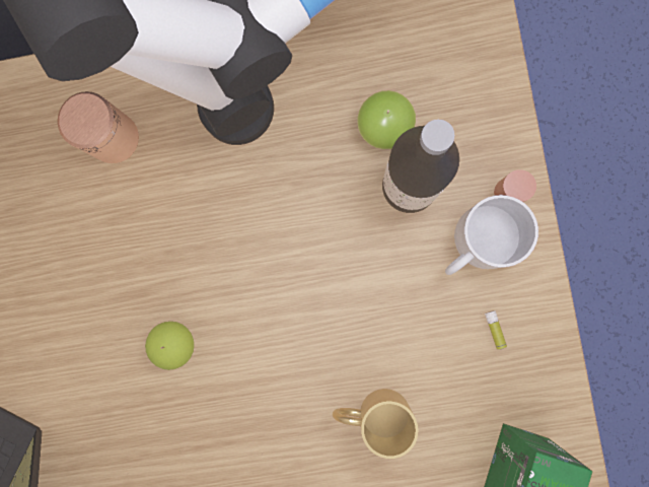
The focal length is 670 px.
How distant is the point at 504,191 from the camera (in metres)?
0.87

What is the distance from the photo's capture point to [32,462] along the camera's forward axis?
0.82 meters

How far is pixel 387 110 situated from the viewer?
86.5 centimetres

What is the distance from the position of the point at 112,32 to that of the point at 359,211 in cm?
49.1

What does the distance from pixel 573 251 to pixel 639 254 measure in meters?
0.16

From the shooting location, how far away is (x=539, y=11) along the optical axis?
1787 millimetres

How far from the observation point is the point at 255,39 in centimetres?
64.3

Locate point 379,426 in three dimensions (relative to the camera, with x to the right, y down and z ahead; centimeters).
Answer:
(7.4, 24.5, 90.3)

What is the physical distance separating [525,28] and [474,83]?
97.2cm

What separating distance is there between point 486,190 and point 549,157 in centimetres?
92.1

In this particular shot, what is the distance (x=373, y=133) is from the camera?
875 millimetres

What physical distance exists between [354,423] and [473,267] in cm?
26.8

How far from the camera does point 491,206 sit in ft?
3.01

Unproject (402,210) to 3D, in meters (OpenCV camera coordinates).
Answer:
(0.105, -0.045, 0.912)

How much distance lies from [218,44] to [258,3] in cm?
6.7

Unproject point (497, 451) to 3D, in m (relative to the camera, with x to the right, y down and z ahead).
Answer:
(0.225, 0.271, 0.884)

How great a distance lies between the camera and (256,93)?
82.8 cm

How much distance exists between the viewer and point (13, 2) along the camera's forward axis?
48.0cm
